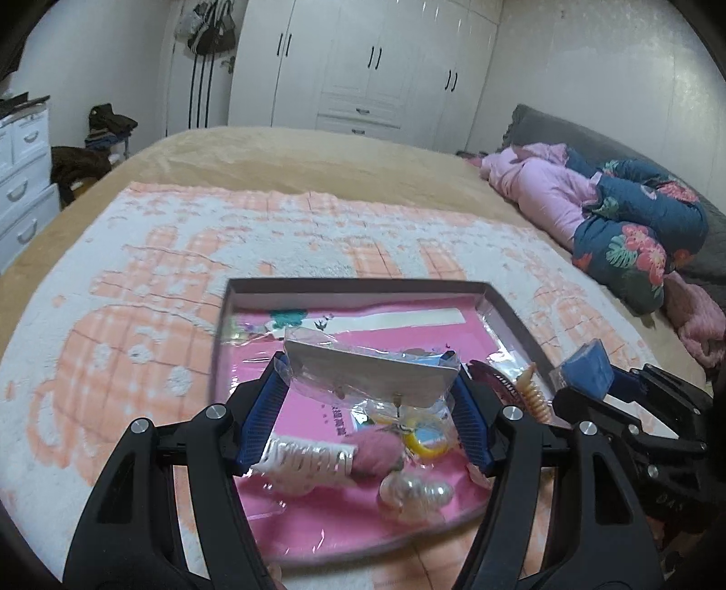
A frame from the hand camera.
> Of the two, the point at 166,272 and the point at 466,136, which one is farther back? Use a full sentence.
Ranking the point at 166,272 and the point at 466,136 by depth, the farther comes out as the point at 466,136.
> How far does the camera sit from the point at 470,120? Use a full sentence.
From the viewpoint of this photo, the point at 470,120 is 94.1 inches away.
> Find any bag and give the pixel.
427,438
